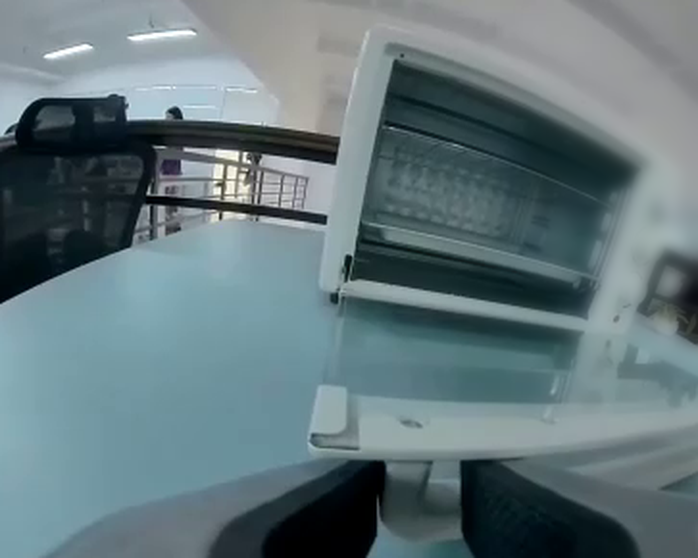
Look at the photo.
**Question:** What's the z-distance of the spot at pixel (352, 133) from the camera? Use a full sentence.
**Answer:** The picture puts the spot at pixel (352, 133) at a depth of 24.7 cm.

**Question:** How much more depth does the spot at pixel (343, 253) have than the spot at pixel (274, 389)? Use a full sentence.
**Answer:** In this image, the spot at pixel (343, 253) is behind the spot at pixel (274, 389) by roughly 10.0 cm.

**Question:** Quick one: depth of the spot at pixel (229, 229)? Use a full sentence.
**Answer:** The distance between the lens and the spot at pixel (229, 229) is 64.8 cm.

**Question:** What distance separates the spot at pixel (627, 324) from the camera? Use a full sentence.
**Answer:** The depth of the spot at pixel (627, 324) is 28.1 cm.

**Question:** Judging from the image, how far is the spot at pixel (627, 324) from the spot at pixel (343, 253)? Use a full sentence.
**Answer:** Measured point to point, the spot at pixel (627, 324) and the spot at pixel (343, 253) are 39.5 cm apart.

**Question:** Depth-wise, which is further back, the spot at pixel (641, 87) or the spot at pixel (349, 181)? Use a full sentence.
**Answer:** Of the spot at pixel (641, 87) and the spot at pixel (349, 181), the one sitting further away is the spot at pixel (641, 87).

